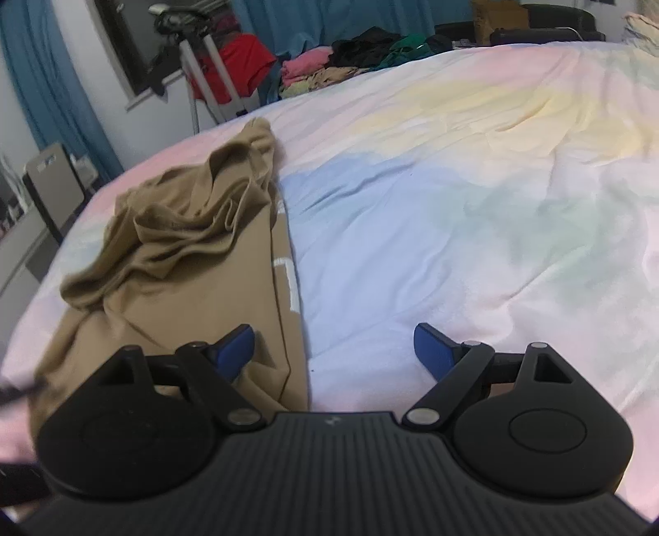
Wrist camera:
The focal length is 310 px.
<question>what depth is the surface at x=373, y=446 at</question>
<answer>Close to 0.049 m.</answer>
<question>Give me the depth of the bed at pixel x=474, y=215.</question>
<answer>Roughly 0.203 m.</answer>
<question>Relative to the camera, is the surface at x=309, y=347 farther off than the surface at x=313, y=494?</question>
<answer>yes</answer>
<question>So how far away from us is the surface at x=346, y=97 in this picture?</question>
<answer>The camera is 0.448 m from the surface at x=346, y=97.</answer>
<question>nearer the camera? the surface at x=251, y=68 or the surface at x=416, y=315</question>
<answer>It's the surface at x=416, y=315.</answer>
